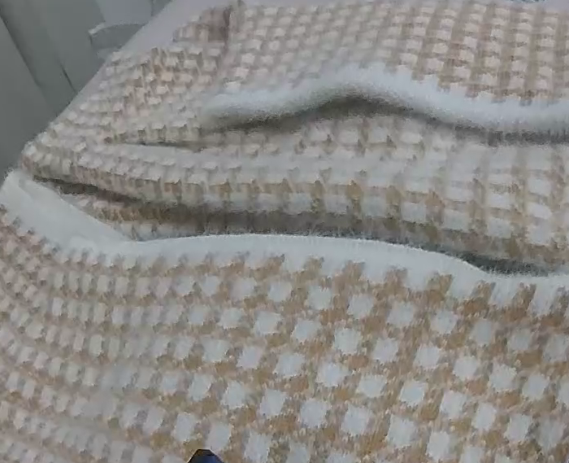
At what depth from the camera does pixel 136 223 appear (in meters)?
0.226

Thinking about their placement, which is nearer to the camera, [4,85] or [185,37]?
[185,37]

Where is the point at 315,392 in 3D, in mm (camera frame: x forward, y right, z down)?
(130, 8, 43)

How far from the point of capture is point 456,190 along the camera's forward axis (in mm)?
153

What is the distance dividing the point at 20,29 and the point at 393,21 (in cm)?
151.6

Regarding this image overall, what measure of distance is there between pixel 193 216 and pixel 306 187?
0.055 m

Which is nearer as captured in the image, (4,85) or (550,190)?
(550,190)

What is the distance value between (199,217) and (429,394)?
115mm

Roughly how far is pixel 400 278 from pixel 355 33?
142 mm

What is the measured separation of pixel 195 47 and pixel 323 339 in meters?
0.232

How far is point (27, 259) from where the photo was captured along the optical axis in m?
0.236

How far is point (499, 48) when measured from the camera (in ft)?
0.673

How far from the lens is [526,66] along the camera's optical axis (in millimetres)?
194

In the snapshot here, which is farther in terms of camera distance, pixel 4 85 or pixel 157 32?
pixel 4 85

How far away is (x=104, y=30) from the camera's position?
1.315 m

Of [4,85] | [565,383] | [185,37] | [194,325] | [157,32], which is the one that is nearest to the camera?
[565,383]

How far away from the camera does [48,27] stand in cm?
137.4

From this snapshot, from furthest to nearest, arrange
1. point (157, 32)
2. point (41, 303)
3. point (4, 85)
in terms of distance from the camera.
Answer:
point (4, 85)
point (157, 32)
point (41, 303)

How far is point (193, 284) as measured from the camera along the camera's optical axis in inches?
6.56

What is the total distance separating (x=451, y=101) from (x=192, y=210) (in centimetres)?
11.1

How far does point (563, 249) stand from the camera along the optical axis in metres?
0.132

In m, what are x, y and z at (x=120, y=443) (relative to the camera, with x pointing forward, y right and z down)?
(0.142, -0.054, 0.063)

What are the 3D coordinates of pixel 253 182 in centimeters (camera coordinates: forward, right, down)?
(18.3, -1.2, -1.8)
